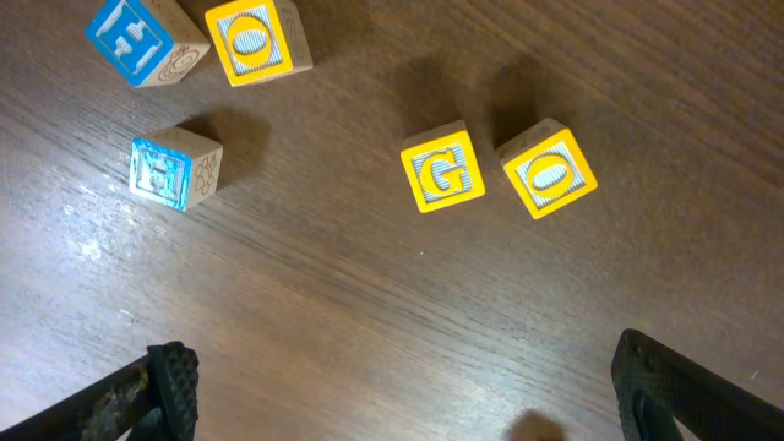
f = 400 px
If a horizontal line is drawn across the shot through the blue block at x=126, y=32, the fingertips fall below it.
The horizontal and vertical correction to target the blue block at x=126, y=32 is 4.4 in to the left and 2.8 in up.
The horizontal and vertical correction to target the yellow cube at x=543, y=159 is 2.5 in to the right and 0.9 in up.
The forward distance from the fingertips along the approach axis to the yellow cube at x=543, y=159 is 3.6 in.
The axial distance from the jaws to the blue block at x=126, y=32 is 4.5 in.
